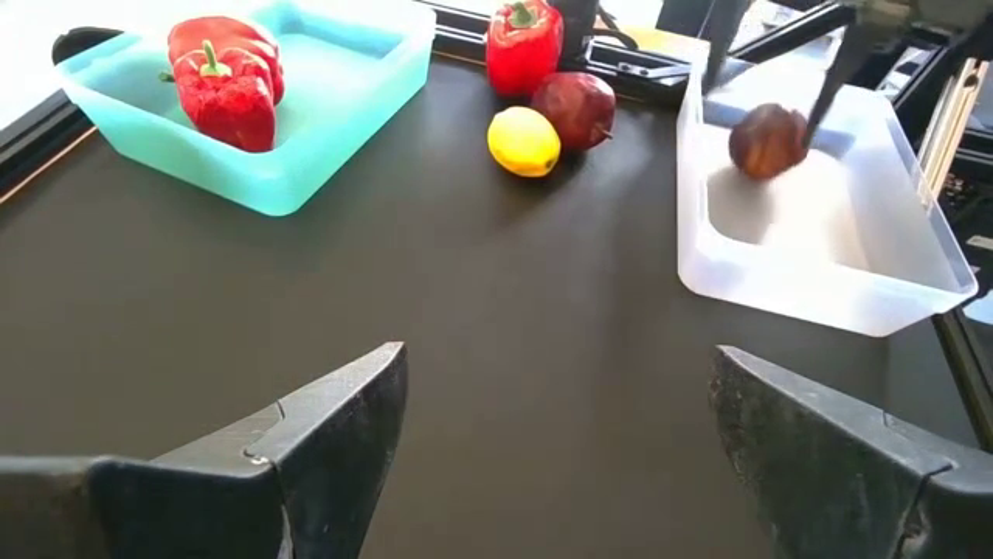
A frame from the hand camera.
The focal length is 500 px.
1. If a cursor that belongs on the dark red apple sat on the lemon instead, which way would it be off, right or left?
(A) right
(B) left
B
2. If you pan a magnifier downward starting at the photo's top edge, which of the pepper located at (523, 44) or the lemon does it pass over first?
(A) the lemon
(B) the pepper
B
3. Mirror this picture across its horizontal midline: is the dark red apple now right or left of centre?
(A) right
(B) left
A
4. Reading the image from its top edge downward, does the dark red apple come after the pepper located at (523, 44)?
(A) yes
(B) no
A
